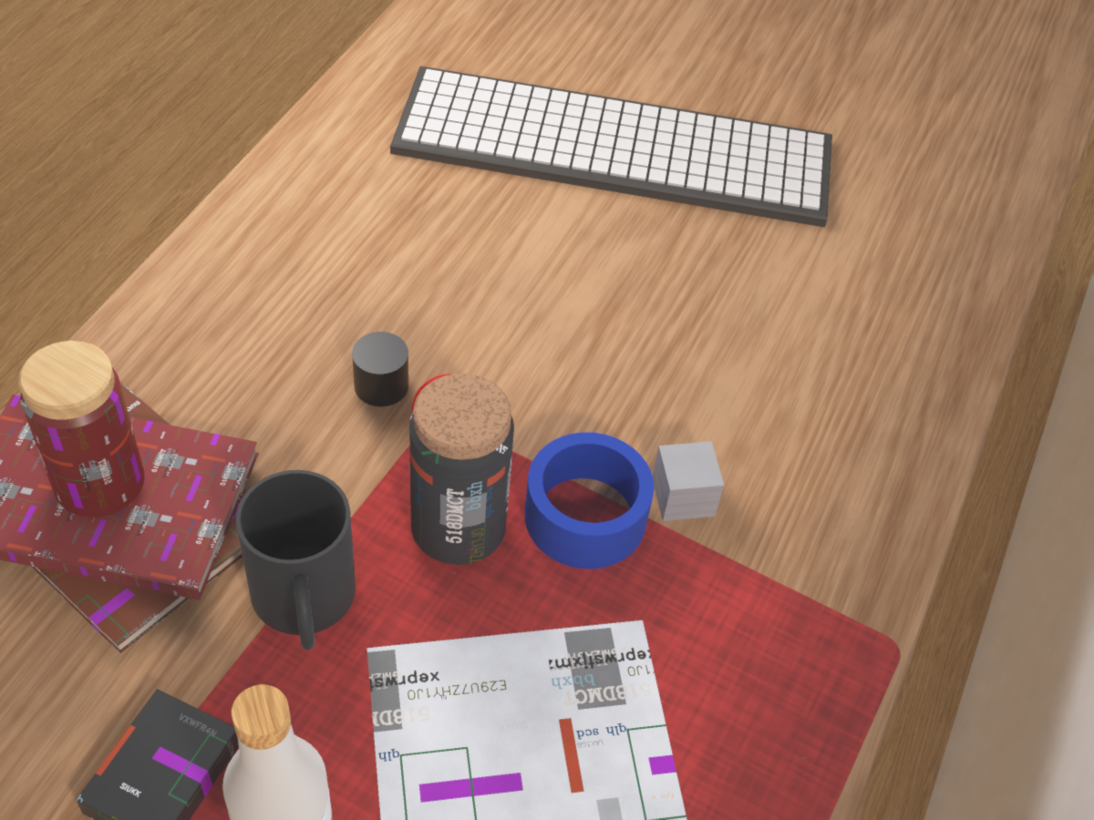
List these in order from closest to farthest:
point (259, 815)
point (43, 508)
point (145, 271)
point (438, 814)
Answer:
point (259, 815)
point (438, 814)
point (43, 508)
point (145, 271)

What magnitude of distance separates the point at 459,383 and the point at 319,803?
318 millimetres

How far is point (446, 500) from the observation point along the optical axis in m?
0.994

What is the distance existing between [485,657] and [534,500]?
0.409 ft

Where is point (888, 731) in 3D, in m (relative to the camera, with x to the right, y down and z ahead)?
(0.427, 0.402, 1.712)

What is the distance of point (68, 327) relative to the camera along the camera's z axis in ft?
6.650

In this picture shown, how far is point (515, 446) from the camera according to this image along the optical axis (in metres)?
1.143

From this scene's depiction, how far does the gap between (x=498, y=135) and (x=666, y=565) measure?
507 mm

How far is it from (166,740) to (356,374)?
34.5 cm

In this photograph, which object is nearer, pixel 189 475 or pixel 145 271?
pixel 189 475

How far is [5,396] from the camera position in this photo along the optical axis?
1939 mm

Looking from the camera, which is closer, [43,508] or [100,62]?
[43,508]

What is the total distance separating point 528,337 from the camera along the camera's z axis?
4.004 feet

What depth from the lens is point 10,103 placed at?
7.634ft

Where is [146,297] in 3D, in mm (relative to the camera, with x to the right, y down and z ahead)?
(-357, -100, 1218)

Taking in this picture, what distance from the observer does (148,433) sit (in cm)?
109.1

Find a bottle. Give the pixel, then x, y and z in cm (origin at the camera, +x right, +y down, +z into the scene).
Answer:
(273, 763), at (-15.1, 19.5, 75.2)

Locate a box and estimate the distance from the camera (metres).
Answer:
(160, 764), 0.923 metres

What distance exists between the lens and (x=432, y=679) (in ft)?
3.295
